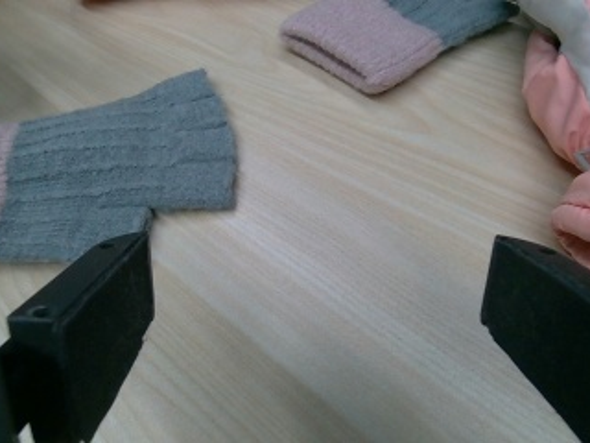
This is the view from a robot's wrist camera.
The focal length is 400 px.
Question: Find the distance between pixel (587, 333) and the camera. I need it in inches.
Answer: 3 inches.

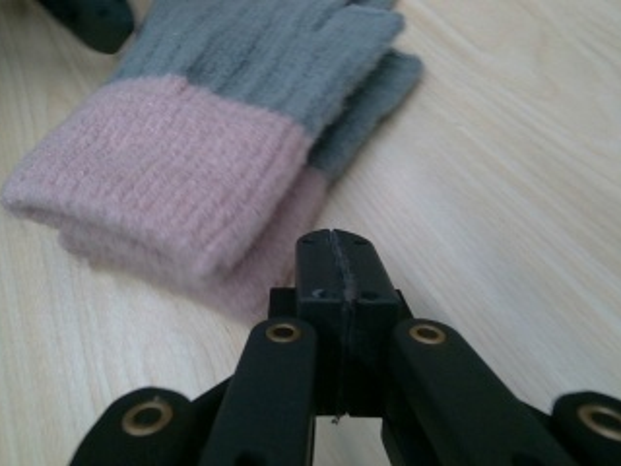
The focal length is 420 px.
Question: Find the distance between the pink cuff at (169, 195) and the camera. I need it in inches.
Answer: 5 inches.

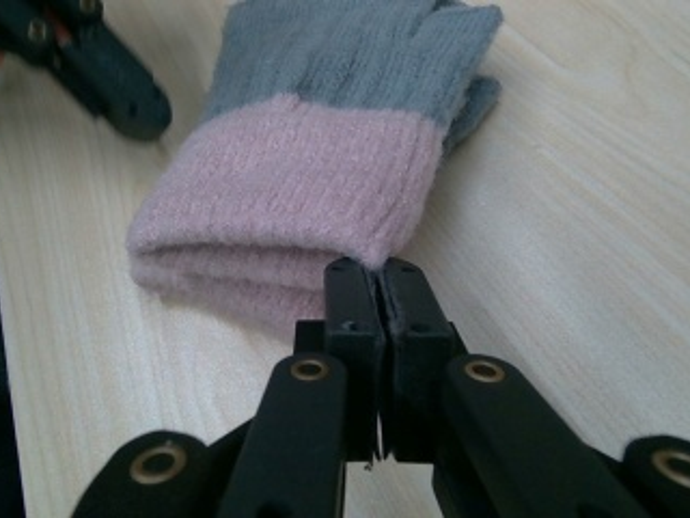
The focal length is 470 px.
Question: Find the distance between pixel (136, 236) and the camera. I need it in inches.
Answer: 5 inches.

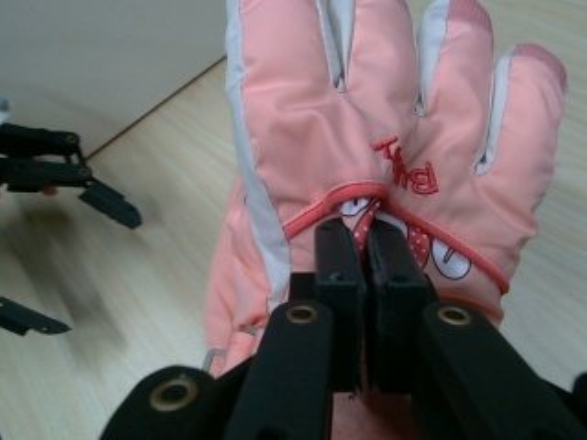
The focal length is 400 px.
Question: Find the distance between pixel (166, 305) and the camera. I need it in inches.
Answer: 10 inches.

